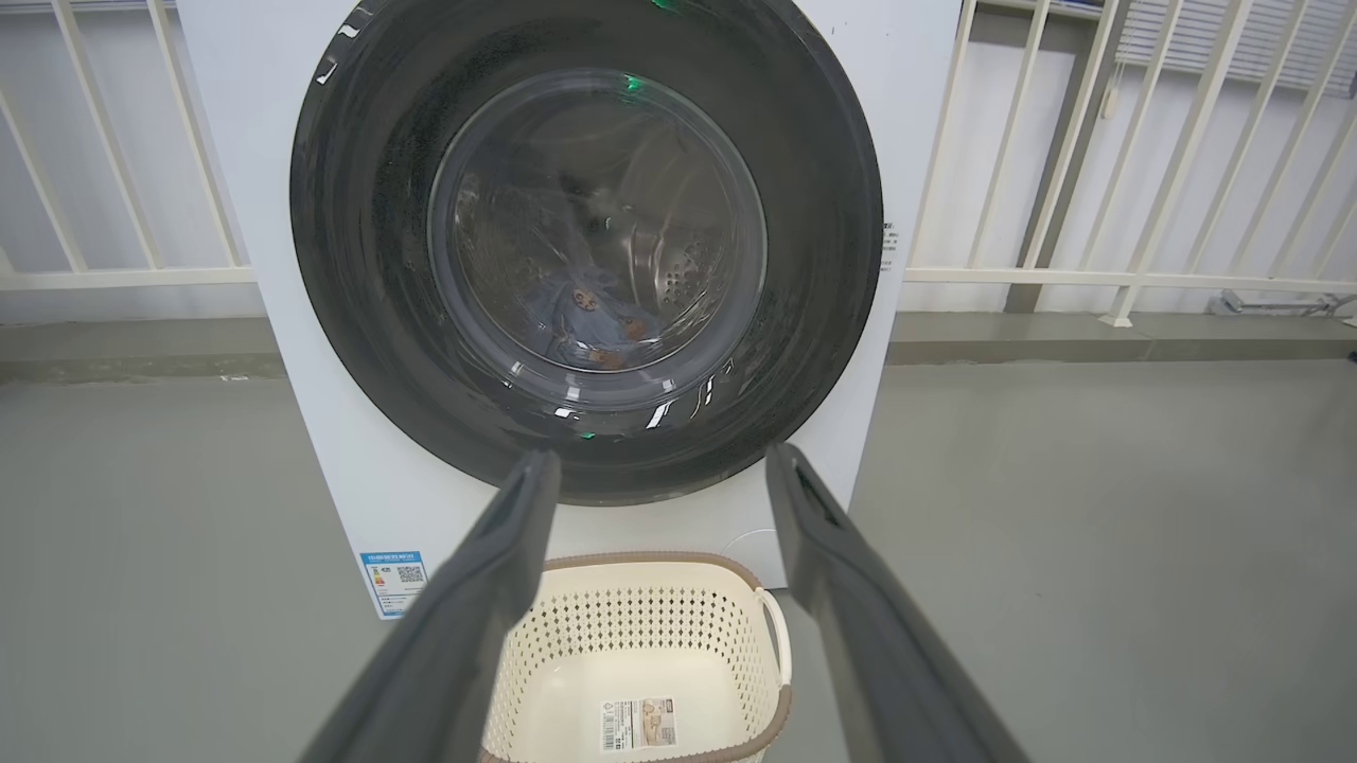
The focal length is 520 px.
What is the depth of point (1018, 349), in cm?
136.8
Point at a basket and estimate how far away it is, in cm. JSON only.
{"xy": [642, 676], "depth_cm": 56.5}
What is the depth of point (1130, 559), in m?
0.727
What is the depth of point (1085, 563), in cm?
72.2
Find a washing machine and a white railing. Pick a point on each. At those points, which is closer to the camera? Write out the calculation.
Washing machine: pixel (573, 192), depth: about 45.0 cm
White railing: pixel (1142, 271), depth: about 143.9 cm
Compare the depths: 45.0 < 143.9
Closer: washing machine
